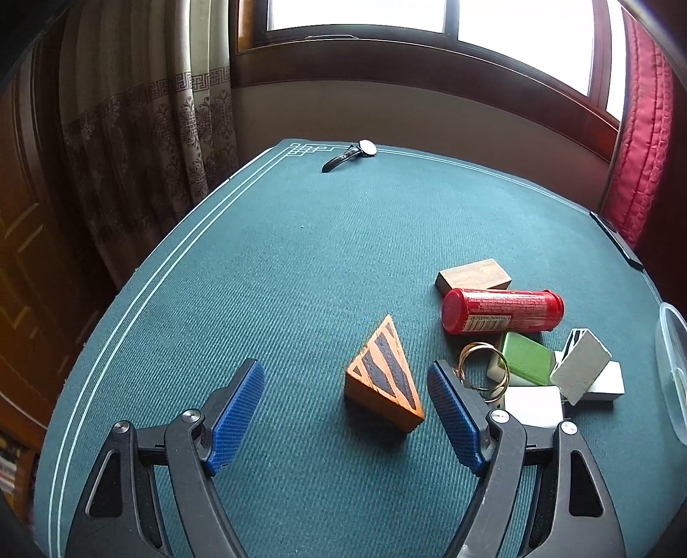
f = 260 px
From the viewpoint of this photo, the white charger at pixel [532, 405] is 4.1 inches away.
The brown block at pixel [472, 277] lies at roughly 7.1 inches from the camera.
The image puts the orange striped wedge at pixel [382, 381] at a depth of 4.4 inches.
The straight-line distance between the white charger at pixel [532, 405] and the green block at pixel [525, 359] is 1.2 inches.
